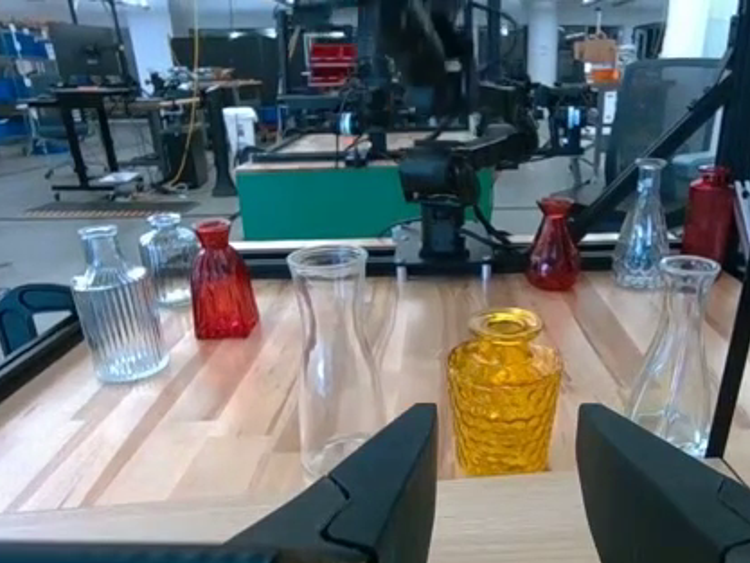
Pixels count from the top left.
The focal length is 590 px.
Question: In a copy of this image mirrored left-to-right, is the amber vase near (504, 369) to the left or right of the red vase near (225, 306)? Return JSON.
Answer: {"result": "left"}

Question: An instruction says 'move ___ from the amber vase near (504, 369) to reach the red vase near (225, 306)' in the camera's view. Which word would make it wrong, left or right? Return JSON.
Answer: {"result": "right"}

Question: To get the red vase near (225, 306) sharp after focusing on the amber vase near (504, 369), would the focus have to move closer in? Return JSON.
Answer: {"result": "no"}

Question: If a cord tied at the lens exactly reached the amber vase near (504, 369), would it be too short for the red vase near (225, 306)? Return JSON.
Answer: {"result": "yes"}

